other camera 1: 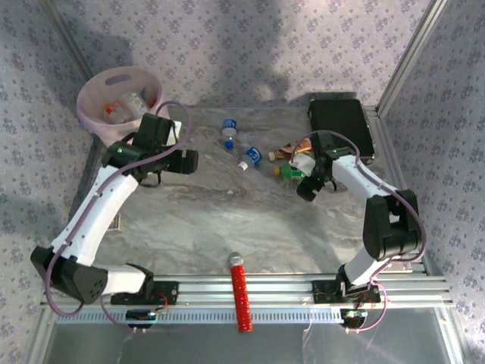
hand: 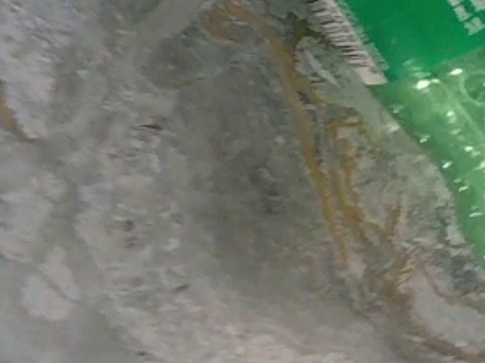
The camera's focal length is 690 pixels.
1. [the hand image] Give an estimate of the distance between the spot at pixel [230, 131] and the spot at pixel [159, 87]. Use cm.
That's roughly 1.8 cm.
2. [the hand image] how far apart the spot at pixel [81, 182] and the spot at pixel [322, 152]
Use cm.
About 5.2 cm, straight-line.
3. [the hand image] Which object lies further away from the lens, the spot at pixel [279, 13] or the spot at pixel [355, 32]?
The spot at pixel [279, 13] is the farther one.
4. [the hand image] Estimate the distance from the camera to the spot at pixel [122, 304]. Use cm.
15.8 cm, roughly.
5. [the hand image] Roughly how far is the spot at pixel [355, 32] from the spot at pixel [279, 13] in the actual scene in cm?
Estimated: 4.2 cm.
